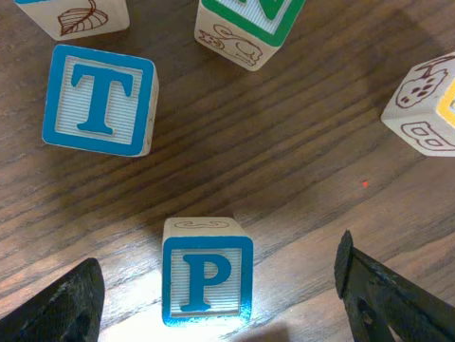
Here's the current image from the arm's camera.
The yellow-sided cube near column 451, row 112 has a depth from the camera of 11 centimetres.
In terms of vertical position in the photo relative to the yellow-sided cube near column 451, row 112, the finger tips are further down.
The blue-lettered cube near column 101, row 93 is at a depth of 9 centimetres.
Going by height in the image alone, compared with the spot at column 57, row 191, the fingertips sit lower.
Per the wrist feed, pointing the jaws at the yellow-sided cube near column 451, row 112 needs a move up.
